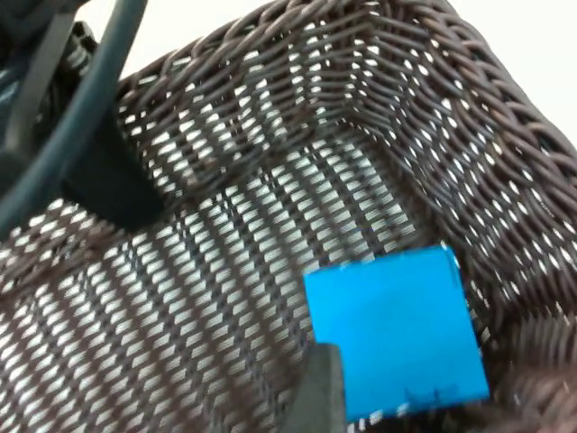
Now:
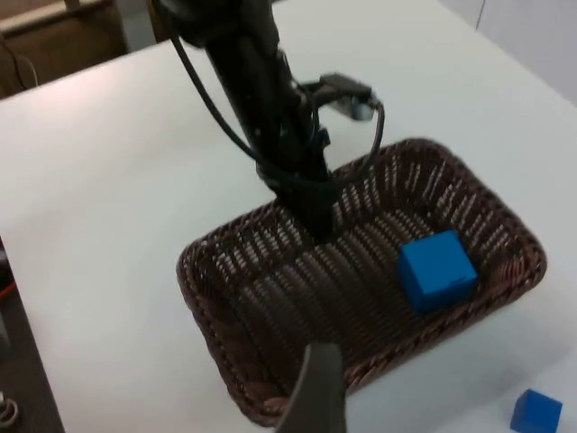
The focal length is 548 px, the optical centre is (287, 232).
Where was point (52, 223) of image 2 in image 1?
out of view
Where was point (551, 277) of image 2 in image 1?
out of view
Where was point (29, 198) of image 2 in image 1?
out of view
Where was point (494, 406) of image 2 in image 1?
out of view
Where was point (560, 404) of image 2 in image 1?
out of view
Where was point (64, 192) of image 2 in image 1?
out of view
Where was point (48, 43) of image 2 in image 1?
out of view
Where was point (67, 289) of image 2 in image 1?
out of view
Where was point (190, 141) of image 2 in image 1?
hidden
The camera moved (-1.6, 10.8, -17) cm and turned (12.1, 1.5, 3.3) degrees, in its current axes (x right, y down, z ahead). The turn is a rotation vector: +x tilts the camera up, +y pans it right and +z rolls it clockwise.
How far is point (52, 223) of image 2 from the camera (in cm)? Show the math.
Match in image 1: out of view, so can't triangulate
Depth ≈ 61.3 cm
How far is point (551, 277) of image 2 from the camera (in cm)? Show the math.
Match in image 1: out of view, so can't triangulate
Depth ≈ 56.9 cm
